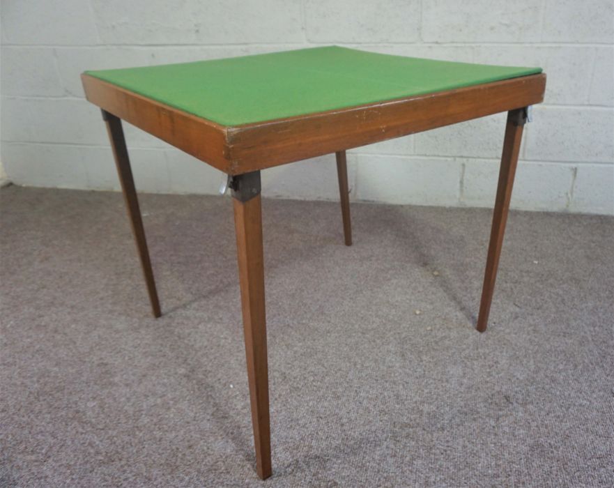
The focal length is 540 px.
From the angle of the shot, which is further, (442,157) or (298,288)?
(442,157)

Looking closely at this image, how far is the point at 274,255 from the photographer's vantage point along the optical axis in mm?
1363

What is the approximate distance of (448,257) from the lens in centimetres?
132

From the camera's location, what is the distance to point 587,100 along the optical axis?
4.71 feet

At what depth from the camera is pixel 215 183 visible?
177cm

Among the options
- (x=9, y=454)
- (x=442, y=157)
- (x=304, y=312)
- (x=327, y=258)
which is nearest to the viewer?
(x=9, y=454)

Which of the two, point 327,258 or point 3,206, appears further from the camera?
point 3,206

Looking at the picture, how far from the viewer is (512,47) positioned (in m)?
1.42

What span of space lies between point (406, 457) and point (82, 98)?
152 cm

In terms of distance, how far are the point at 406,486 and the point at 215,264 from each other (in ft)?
2.47

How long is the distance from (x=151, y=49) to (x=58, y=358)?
1.01 m

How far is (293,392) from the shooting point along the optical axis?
0.91m

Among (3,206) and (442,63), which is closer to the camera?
(442,63)

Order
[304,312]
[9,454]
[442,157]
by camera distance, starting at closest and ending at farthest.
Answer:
1. [9,454]
2. [304,312]
3. [442,157]

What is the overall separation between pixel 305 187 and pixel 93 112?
29.2 inches

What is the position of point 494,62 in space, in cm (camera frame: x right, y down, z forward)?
(50, -48, 144)

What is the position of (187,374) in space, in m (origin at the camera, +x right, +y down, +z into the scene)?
(-0.21, 0.23, 0.96)

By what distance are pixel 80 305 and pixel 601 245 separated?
1251mm

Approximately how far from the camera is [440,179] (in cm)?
161

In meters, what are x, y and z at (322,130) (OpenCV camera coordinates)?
(0.02, -0.13, 0.60)

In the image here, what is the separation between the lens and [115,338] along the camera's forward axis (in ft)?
3.49

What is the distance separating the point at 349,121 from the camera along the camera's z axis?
617mm

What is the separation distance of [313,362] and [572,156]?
3.31ft
